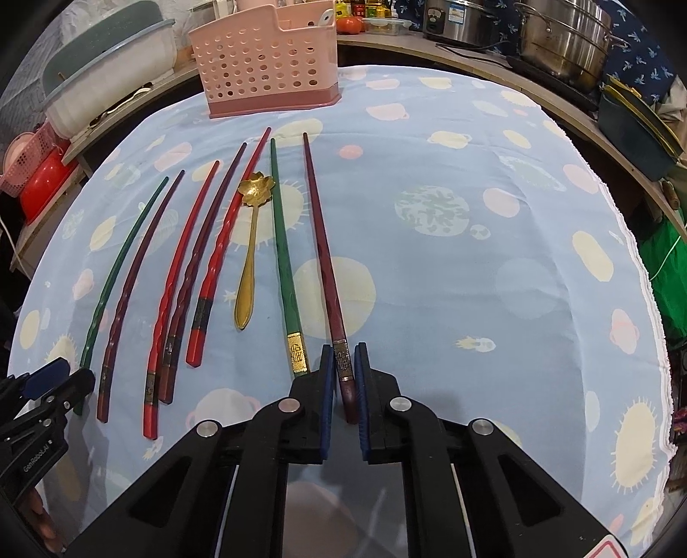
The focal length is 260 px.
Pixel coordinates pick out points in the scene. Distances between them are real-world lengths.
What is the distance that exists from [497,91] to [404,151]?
0.280 meters

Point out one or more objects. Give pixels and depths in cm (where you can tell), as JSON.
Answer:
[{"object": "dark green container", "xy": [636, 128]}, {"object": "gold flower-bowl spoon", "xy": [250, 244], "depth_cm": 16.5}]

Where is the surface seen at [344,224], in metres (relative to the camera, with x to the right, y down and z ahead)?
(-0.001, -0.041, 0.167)

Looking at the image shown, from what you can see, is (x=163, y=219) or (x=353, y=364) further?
(x=163, y=219)

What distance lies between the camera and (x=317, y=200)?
7.05 inches

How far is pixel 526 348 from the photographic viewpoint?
11.5 cm

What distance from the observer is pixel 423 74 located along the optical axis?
300 millimetres

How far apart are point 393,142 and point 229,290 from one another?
18.3 cm

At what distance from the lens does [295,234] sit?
6.51 inches

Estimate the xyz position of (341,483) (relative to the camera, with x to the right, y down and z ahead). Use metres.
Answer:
(-0.002, 0.086, 0.094)

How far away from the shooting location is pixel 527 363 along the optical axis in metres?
0.111

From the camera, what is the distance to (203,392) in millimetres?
118

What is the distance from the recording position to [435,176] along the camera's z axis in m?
0.184

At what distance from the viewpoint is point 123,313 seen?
0.143m

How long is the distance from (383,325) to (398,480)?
3.02 inches

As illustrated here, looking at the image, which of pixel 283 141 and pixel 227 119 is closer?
pixel 283 141

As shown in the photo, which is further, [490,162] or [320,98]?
[320,98]

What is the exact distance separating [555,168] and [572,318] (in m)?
0.175
